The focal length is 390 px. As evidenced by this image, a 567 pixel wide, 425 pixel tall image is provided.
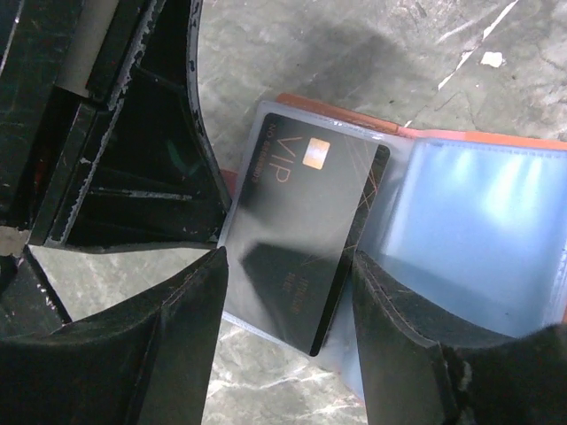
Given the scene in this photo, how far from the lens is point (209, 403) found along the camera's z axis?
19.6 centimetres

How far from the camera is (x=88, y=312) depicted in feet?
0.793

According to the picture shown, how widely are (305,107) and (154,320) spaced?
12.5 cm

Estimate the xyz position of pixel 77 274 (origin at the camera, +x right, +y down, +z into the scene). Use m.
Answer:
(-0.130, 0.039, 0.248)

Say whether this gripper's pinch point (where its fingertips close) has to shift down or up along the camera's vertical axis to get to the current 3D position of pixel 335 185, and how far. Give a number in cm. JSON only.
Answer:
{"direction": "up", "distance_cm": 2.8}

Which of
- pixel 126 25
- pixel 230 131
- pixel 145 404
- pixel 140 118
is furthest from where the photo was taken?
pixel 230 131

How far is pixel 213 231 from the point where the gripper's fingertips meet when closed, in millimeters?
37

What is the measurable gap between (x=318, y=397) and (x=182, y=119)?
129mm

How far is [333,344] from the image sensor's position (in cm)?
15.4

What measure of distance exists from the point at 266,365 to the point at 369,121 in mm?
122

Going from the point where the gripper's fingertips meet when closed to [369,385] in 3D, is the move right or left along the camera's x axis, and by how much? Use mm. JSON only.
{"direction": "right", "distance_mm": 22}

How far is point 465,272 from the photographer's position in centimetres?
12.8

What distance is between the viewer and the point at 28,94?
0.091 meters

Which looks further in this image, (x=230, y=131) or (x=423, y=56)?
(x=230, y=131)

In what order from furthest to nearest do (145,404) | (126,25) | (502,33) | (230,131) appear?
(230,131)
(502,33)
(126,25)
(145,404)

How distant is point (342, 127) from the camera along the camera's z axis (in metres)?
0.145

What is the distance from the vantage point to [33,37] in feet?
0.283

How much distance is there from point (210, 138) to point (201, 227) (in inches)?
2.41

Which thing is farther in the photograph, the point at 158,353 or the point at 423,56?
the point at 423,56

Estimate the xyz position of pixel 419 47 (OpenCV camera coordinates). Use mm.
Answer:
(56, -68, 156)

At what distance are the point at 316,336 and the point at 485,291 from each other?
0.064 metres

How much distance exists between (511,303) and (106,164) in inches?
5.45

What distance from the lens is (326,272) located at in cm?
14.7

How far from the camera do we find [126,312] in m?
0.086

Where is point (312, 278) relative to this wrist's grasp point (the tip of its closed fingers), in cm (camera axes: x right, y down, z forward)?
(1.0, 0.8, 0.0)

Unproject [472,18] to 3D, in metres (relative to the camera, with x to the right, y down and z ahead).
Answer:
(0.075, -0.077, 0.147)

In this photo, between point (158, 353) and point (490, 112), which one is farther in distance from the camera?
point (490, 112)
